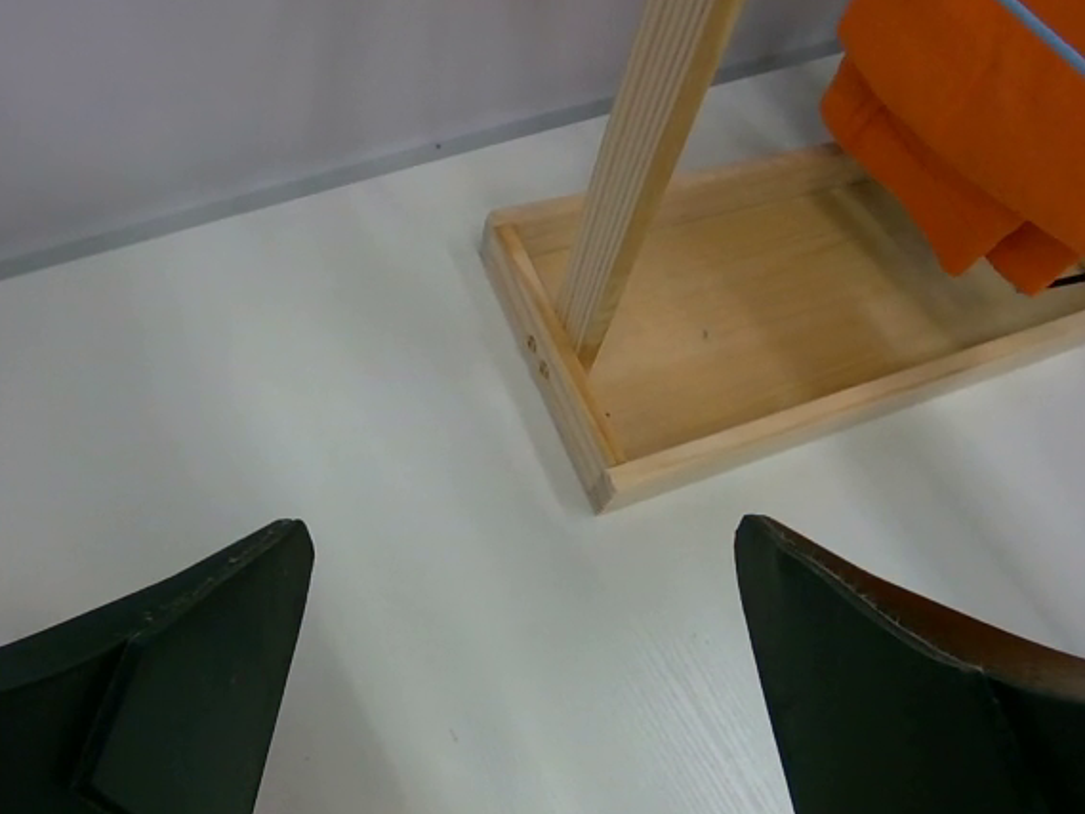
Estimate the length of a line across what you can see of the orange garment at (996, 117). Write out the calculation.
Actual size ≈ 14.1 cm
Opposite edges: (901, 198), (1066, 59)
Size in the image = √((1066 - 901)² + (198 - 59)²) = 216 px
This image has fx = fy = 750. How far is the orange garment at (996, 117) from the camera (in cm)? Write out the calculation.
Depth = focal length × actual size / size in the image = 750 × 14.1 / 216 = 49.0 cm
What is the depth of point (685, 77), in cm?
32.1
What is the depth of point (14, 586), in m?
0.445
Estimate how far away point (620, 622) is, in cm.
49.0
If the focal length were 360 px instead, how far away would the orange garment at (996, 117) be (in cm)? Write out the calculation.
Depth = focal length × actual size / size in the image = 360 × 14.1 / 216 = 23.5 cm
